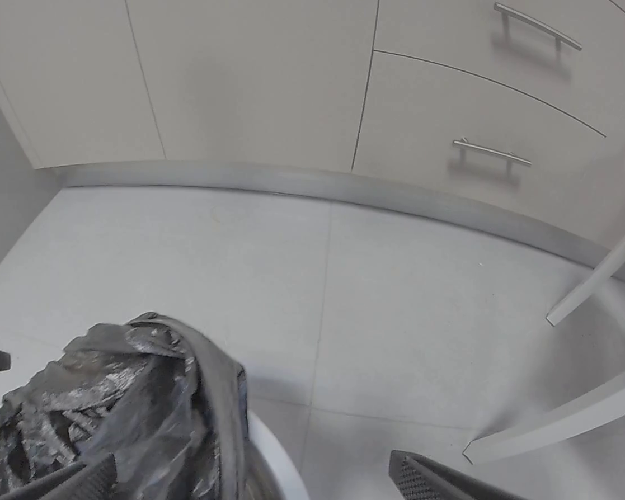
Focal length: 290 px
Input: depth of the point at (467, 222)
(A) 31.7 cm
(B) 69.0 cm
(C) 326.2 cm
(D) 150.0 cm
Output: B
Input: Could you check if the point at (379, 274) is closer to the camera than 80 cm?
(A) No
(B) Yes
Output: B
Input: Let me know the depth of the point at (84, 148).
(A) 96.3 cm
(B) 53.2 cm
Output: B
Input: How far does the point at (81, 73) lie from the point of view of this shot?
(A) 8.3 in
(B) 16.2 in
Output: B
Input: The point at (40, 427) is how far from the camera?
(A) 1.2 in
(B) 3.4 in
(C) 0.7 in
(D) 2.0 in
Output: B
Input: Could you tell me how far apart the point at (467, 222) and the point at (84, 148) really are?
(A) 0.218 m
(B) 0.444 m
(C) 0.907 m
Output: C
